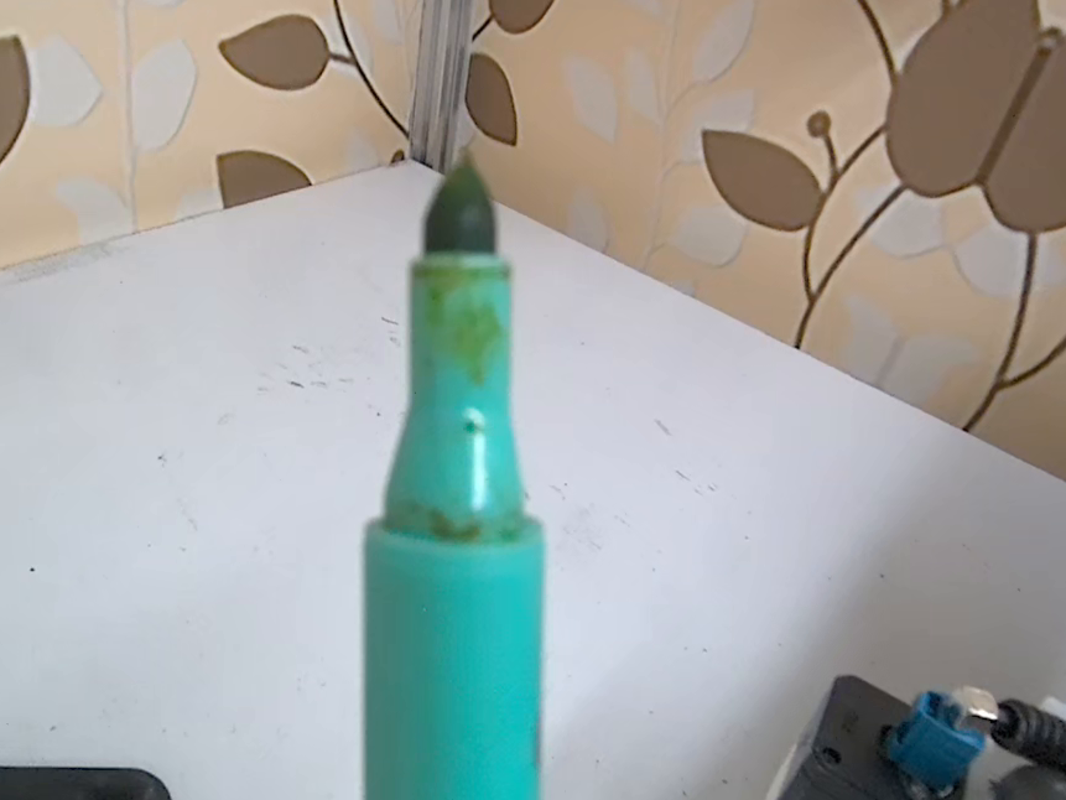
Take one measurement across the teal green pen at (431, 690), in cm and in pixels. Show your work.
Actual size: about 1.4 cm
Edges: (364, 690), (538, 690)
Size in pixels = 538 - 364 = 174 px
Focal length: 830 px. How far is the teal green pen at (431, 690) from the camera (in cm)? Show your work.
Depth = focal length * actual size / size in pixels = 830 * 1.4 / 174 = 6.7 cm
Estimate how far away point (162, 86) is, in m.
0.610
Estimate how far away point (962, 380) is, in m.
0.607
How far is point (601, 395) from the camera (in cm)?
52.8
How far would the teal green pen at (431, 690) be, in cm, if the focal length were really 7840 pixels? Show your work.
Depth = focal length * actual size / size in pixels = 7840 * 1.4 / 174 = 63.1 cm
